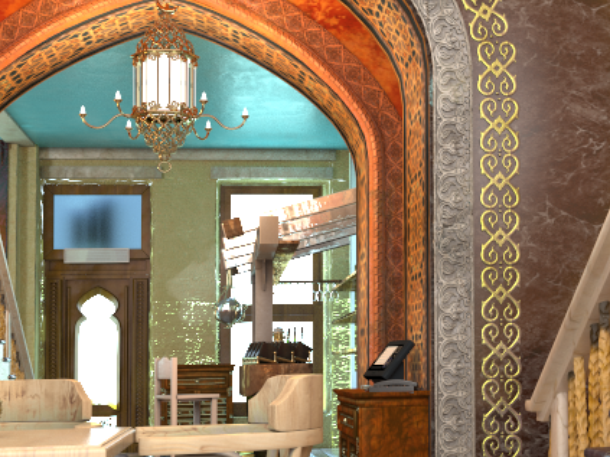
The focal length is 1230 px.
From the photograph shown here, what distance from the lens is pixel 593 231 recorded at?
7.42 m

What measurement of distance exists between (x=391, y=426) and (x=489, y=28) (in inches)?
97.9

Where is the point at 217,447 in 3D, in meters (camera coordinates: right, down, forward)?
(-0.24, 0.63, 3.51)

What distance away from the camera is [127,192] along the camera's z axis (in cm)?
1841

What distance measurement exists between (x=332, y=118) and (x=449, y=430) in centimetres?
508

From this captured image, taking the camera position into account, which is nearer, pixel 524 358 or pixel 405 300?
pixel 524 358

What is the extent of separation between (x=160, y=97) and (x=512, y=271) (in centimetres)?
339

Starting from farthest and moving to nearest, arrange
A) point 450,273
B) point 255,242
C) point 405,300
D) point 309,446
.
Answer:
1. point 255,242
2. point 405,300
3. point 450,273
4. point 309,446

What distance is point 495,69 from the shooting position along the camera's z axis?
7.49 metres

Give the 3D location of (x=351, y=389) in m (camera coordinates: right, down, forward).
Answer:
(0.33, 1.08, 8.15)

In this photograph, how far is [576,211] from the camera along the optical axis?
7428 millimetres

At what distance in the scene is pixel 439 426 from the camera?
23.4 ft

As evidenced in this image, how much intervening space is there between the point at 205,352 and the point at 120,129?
3.52m

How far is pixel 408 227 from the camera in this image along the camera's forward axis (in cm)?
824

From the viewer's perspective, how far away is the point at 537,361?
24.0 feet

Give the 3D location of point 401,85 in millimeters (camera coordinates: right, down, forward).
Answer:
(661, -979, 8528)

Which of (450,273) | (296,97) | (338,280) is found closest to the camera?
(450,273)

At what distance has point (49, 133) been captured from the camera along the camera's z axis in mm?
17178

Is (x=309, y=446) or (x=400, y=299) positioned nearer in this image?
(x=309, y=446)

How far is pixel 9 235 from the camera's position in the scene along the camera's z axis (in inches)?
692

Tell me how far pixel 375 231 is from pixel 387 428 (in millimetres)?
3403

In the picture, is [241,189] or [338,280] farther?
[241,189]

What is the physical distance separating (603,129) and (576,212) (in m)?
0.55
